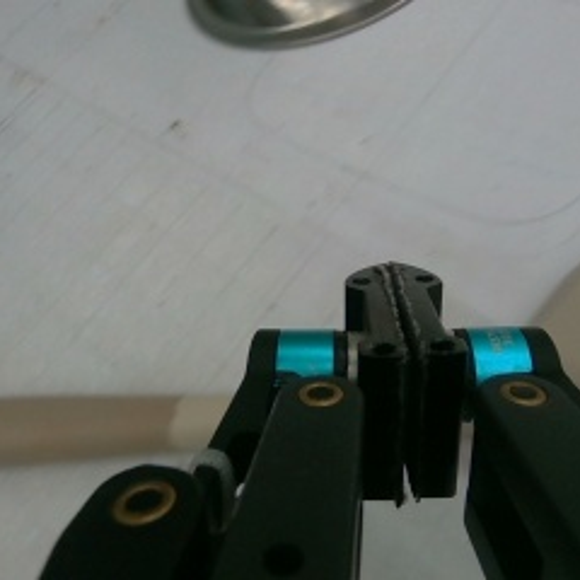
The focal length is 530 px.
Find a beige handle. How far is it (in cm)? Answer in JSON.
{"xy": [22, 428], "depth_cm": 17.2}
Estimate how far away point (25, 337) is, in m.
0.197
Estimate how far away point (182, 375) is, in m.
0.169
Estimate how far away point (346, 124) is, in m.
0.198
